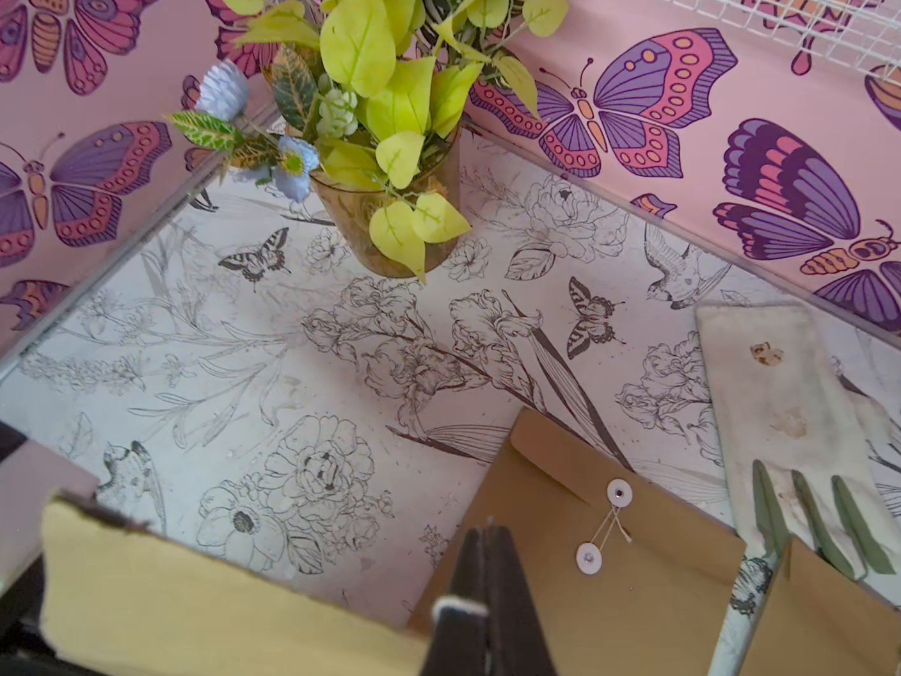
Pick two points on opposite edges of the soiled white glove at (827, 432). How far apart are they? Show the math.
Actual size ≈ 18.2 cm
Edge pixels: (722, 453), (888, 421)
Size in pixels = √((888 − 722)² + (453 − 421)²) = 169 px
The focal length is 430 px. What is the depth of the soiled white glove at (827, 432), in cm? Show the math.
Distance from the camera = focal length × actual size ÷ size in pixels = 430 × 18.2 ÷ 169 = 46.3 cm
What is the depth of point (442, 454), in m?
0.446
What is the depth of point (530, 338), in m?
0.494
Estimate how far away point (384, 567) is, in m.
0.407
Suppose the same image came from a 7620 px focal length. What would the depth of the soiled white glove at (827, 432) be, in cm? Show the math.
Distance from the camera = focal length × actual size ÷ size in pixels = 7620 × 18.2 ÷ 169 = 820.6 cm
